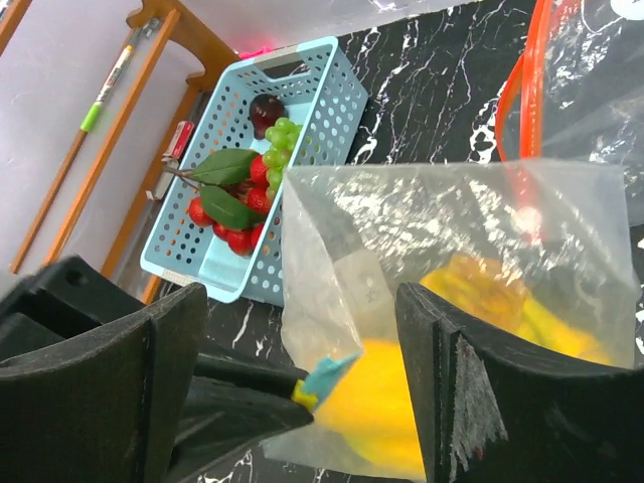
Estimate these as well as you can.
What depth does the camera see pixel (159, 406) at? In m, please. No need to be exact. 0.11m
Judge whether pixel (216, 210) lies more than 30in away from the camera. No
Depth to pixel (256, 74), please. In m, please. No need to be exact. 0.52m
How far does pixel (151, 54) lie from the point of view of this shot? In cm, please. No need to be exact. 51cm
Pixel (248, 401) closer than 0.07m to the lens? No
